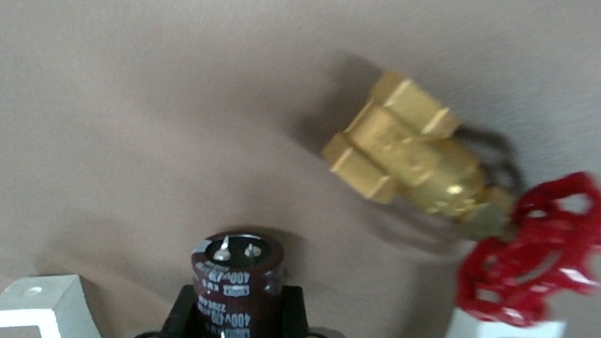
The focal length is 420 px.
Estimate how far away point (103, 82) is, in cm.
14.5
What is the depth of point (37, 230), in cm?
16.6
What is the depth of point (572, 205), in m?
0.123
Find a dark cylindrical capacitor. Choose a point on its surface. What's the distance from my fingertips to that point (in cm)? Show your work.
Where the fingertips would meet: at (240, 324), depth ≈ 16.4 cm
Dark cylindrical capacitor: at (238, 265), depth ≈ 13.2 cm
Ahead = object depth - fingertip depth = 13.2 - 16.4 = -3.2 cm
Right of the fingertips ≈ 0.1 cm
Down from the fingertips ≈ -3.1 cm
Straight-line distance = sqrt(ahead^2 + right^2 + down^2) = sqrt((-3.2)^2 + 0.1^2 + (-3.1)^2) = 4.5 cm
